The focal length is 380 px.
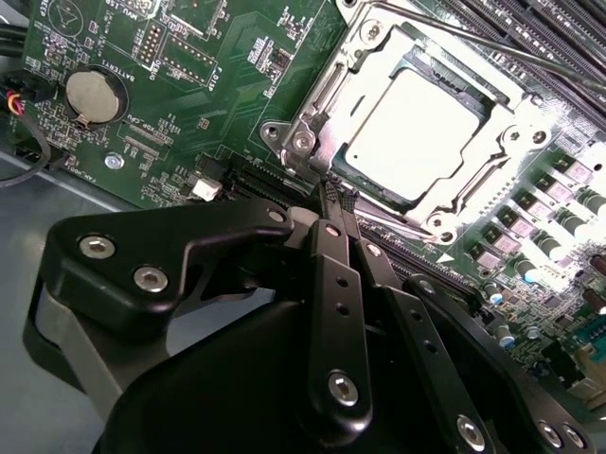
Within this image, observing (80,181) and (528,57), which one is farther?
(80,181)

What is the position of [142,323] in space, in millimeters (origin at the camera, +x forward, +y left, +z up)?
(68, 29, -18)

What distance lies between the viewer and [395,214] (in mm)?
165

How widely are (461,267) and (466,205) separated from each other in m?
0.04

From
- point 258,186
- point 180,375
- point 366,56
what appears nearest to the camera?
point 180,375

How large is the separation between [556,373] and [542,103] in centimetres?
14.6

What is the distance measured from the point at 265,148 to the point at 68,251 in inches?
3.94

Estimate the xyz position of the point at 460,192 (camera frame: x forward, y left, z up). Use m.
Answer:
(0.162, -0.069, 0.014)

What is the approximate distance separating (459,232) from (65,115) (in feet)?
0.59

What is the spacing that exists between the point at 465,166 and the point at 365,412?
0.12 m

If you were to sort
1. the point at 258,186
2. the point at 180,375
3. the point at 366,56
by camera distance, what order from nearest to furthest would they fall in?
the point at 180,375 → the point at 366,56 → the point at 258,186

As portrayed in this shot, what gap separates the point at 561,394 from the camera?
0.669 ft

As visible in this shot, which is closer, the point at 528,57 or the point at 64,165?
the point at 528,57

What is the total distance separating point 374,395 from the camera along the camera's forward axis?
0.247ft

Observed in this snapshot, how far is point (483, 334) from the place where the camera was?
10.6 centimetres

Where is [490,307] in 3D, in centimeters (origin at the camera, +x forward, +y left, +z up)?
(19.4, -9.9, -4.4)

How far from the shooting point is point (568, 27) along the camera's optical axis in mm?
131

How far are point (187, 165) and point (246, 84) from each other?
0.04m

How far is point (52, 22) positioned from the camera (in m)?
0.14

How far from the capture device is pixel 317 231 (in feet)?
0.39

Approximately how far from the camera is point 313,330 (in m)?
0.07

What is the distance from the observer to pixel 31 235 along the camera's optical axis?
0.489 feet

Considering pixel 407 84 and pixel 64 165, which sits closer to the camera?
pixel 407 84
